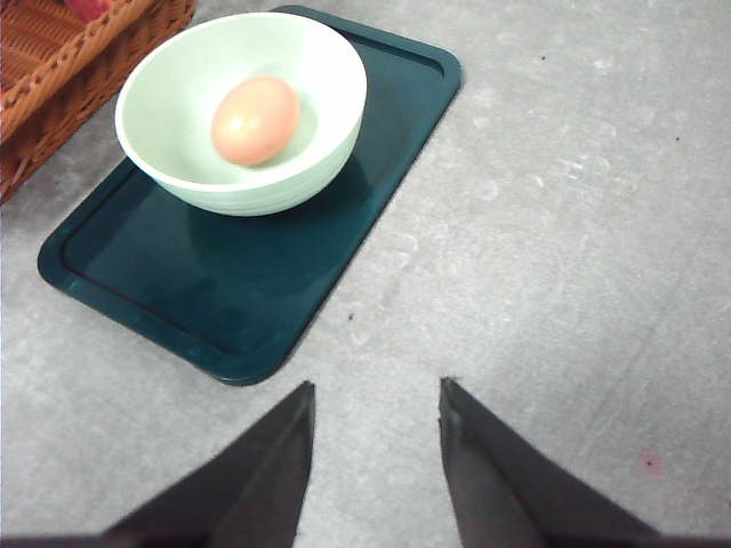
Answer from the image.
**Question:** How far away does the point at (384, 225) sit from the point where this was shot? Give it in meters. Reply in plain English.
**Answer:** 0.306 m.

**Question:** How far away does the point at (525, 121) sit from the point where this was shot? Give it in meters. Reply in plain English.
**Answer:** 0.341 m.

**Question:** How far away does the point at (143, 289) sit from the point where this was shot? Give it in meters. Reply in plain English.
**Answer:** 0.286 m.

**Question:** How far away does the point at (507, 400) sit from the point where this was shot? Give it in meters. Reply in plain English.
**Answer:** 0.255 m.

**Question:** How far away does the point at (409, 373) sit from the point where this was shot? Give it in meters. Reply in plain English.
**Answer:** 0.262 m.

